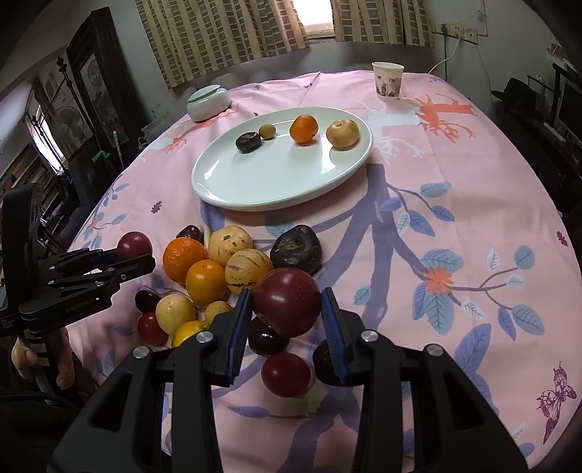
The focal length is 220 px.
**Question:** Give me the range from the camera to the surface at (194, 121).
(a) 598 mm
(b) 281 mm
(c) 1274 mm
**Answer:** a

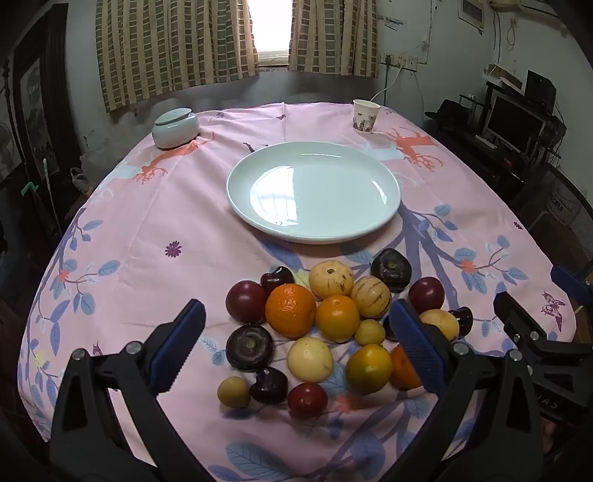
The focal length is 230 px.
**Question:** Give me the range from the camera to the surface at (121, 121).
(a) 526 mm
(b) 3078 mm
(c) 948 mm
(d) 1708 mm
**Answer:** c

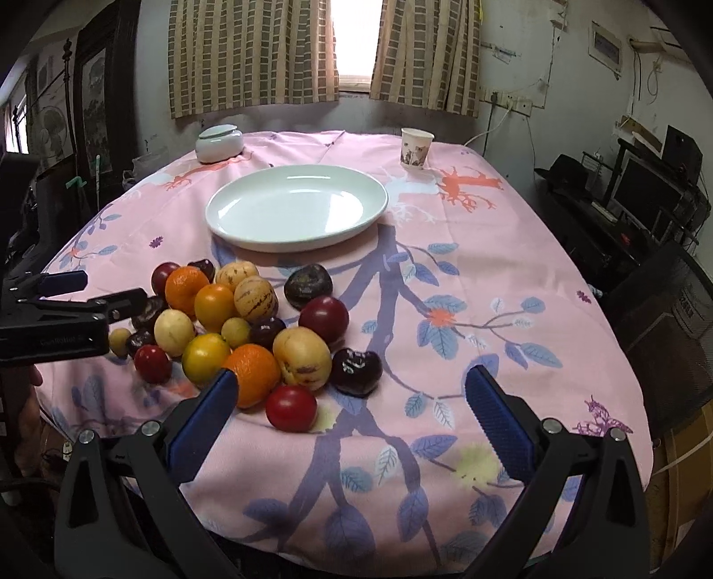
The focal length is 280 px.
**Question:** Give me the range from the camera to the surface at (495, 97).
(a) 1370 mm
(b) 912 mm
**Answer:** b

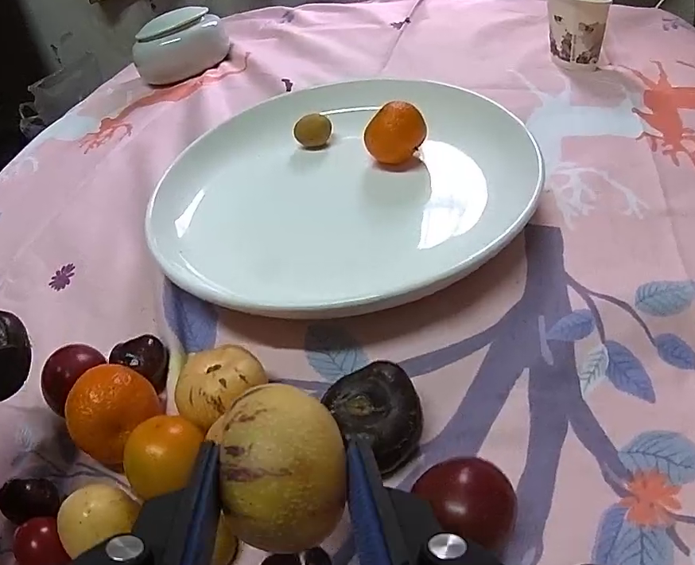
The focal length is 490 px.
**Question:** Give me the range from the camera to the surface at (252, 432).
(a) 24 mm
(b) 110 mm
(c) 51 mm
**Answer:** b

